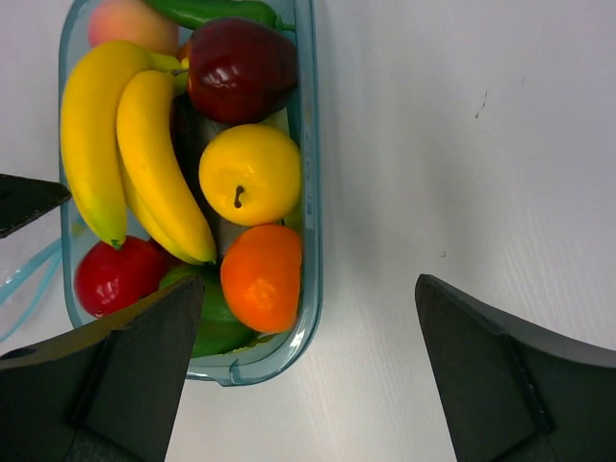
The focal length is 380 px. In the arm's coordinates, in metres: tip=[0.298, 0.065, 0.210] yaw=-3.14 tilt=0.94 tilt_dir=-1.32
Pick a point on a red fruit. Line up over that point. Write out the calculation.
Red fruit: pixel (114, 278)
Where the gripper would land: (382, 262)
Gap right in the image ~ -0.215 m
Gap up in the image ~ -0.012 m
Image right, in the arm's axes = (cos(yaw), sin(yaw)) = (cos(-3.14), sin(-3.14)) = (-1.000, -0.002)
Image up, in the arm's axes = (-sin(yaw), cos(yaw)) = (0.002, -1.000)
Move = gap right * image right + gap up * image up = -0.215 * (-1.000, -0.002) + (-0.012) * (0.002, -1.000) = (0.215, 0.012) m
Goal = tip + move = (0.298, 0.065) + (0.215, 0.012) = (0.513, 0.077) m
Length of the move = sqrt(0.215**2 + 0.012**2) = 0.215 m
Already lined up (within 0.02 m)? 0.215 >= 0.02, so no
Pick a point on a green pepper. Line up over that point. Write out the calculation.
Green pepper: pixel (189, 13)
Where the gripper would land: (382, 262)
Gap right in the image ~ -0.150 m
Gap up in the image ~ 0.214 m
Image right, in the arm's axes = (cos(yaw), sin(yaw)) = (cos(-3.14), sin(-3.14)) = (-1.000, -0.002)
Image up, in the arm's axes = (-sin(yaw), cos(yaw)) = (0.002, -1.000)
Move = gap right * image right + gap up * image up = -0.150 * (-1.000, -0.002) + 0.214 * (0.002, -1.000) = (0.150, -0.214) m
Goal = tip + move = (0.298, 0.065) + (0.150, -0.214) = (0.448, -0.149) m
Length of the move = sqrt(0.150**2 + (-0.214)**2) = 0.261 m
Already lined up (within 0.02 m)? 0.261 >= 0.02, so no
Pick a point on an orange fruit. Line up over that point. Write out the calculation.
Orange fruit: pixel (262, 264)
Where the gripper would land: (382, 262)
Gap right in the image ~ -0.073 m
Gap up in the image ~ 0.002 m
Image right, in the arm's axes = (cos(yaw), sin(yaw)) = (cos(-3.14), sin(-3.14)) = (-1.000, -0.002)
Image up, in the arm's axes = (-sin(yaw), cos(yaw)) = (0.002, -1.000)
Move = gap right * image right + gap up * image up = -0.073 * (-1.000, -0.002) + 0.002 * (0.002, -1.000) = (0.073, -0.002) m
Goal = tip + move = (0.298, 0.065) + (0.073, -0.002) = (0.371, 0.063) m
Length of the move = sqrt(0.073**2 + (-0.002)**2) = 0.073 m
Already lined up (within 0.02 m)? 0.073 >= 0.02, so no
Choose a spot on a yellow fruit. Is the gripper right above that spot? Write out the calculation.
Yellow fruit: pixel (248, 167)
Where the gripper would land: (382, 262)
Gap right in the image ~ -0.076 m
Gap up in the image ~ 0.069 m
Image right, in the arm's axes = (cos(yaw), sin(yaw)) = (cos(-3.14), sin(-3.14)) = (-1.000, -0.002)
Image up, in the arm's axes = (-sin(yaw), cos(yaw)) = (0.002, -1.000)
Move = gap right * image right + gap up * image up = -0.076 * (-1.000, -0.002) + 0.069 * (0.002, -1.000) = (0.076, -0.069) m
Goal = tip + move = (0.298, 0.065) + (0.076, -0.069) = (0.374, -0.004) m
Length of the move = sqrt(0.076**2 + (-0.069)**2) = 0.103 m
Lined up (within 0.02 m)? 0.103 >= 0.02, so no
